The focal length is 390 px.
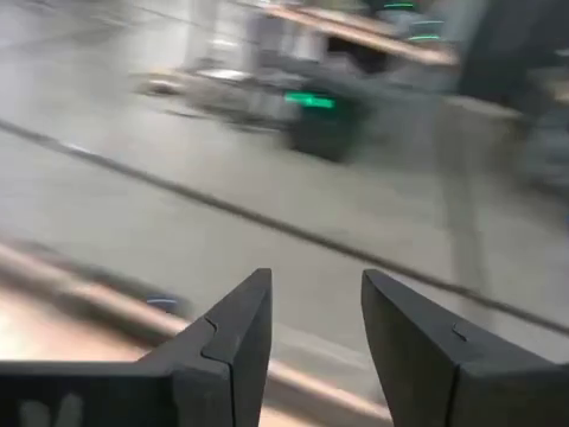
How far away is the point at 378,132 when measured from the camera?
11.422ft

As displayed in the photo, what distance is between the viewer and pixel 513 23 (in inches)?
124.63

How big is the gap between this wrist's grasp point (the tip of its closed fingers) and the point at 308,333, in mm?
1522

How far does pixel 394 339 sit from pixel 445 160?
3607 millimetres

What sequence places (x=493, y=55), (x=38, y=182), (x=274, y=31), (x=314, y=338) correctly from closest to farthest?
(x=314, y=338), (x=38, y=182), (x=274, y=31), (x=493, y=55)

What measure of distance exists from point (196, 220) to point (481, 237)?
1799 mm

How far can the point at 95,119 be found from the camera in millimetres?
2555

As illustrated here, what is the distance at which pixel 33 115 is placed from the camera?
240.9 centimetres

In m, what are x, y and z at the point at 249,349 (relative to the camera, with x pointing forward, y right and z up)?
(0.069, -0.006, -0.024)

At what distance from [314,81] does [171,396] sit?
112.01 inches

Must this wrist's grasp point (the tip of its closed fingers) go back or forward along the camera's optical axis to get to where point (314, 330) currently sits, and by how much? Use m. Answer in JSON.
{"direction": "forward", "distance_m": 1.469}

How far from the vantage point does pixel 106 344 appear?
39.8 centimetres

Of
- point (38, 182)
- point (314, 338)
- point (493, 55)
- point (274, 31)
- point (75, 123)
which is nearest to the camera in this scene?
point (314, 338)

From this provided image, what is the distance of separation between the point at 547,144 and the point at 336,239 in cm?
207.6

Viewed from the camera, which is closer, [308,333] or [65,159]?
[308,333]

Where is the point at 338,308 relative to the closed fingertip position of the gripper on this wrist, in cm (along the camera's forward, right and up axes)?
(159.2, 22.9, -40.3)

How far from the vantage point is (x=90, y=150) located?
2.26 metres

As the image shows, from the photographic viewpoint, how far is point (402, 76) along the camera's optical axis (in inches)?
110.24

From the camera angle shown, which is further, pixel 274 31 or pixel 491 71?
pixel 491 71

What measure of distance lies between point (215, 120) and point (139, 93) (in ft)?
2.19

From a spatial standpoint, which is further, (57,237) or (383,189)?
(383,189)

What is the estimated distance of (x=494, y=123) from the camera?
4220mm

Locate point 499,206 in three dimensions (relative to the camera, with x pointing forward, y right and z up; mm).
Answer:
(2898, 1625, 50)

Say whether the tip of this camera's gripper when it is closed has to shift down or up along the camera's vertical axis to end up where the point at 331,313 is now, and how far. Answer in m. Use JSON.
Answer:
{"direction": "down", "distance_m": 0.417}

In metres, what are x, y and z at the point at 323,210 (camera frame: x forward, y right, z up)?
(2.305, 0.230, 0.018)

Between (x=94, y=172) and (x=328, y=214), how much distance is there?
135.0cm

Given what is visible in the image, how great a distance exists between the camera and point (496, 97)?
348.1 centimetres
